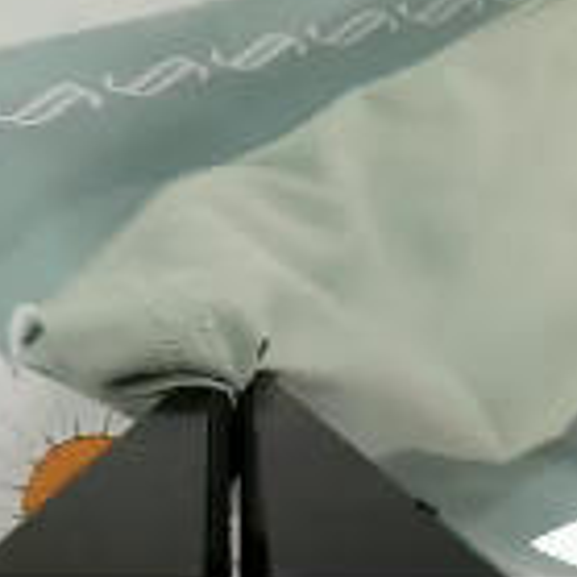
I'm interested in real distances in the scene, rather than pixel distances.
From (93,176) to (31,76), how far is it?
0.108 ft

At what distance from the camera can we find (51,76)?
28.0 centimetres

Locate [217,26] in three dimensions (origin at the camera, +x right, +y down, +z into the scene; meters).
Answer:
(-0.021, -0.080, 0.301)

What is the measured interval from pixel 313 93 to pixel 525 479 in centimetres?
14.8

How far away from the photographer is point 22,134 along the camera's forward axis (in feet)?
0.907

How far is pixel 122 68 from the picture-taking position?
28.8cm

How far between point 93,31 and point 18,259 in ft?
0.229

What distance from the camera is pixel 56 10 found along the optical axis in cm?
28.0

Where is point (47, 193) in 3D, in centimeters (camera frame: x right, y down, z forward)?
(-6.8, -2.7, 27.9)

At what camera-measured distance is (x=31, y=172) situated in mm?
277

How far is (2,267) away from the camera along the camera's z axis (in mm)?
274

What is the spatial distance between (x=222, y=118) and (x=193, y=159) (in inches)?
0.63

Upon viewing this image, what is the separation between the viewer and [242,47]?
0.304 meters

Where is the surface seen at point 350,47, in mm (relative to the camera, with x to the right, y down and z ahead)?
(20, -77, 319)

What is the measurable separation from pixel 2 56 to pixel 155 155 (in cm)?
5.2

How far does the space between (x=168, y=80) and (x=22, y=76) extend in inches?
1.69

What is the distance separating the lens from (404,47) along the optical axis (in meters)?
0.327

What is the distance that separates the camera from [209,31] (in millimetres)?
300
